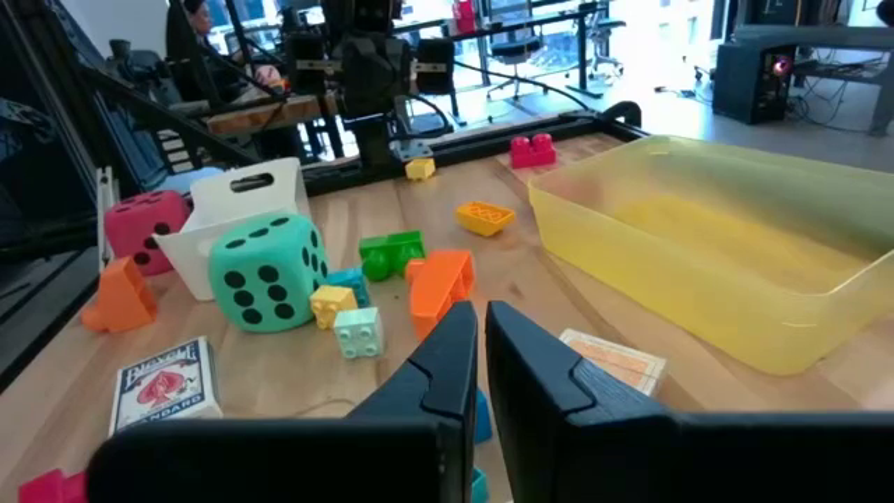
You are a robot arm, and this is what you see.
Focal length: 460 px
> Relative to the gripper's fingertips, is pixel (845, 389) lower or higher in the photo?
Pixel (845, 389) is lower in the photo.
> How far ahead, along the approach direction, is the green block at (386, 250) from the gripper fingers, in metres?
Looks like 0.319m.
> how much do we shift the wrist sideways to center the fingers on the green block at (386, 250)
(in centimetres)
6.8cm left, approximately.
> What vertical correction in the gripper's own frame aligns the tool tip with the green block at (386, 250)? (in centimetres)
Move the gripper 10.2cm down.
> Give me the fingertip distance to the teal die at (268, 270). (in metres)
About 0.300m from the teal die at (268, 270).
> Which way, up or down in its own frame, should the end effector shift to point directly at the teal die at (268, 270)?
Shift down.
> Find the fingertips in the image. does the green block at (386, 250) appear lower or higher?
In the image, the green block at (386, 250) appears higher than the fingertips.
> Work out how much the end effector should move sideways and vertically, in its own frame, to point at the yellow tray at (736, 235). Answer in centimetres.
It's 25.6cm right and 7.8cm down.
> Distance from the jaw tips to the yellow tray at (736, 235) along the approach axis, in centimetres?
About 29.5cm.
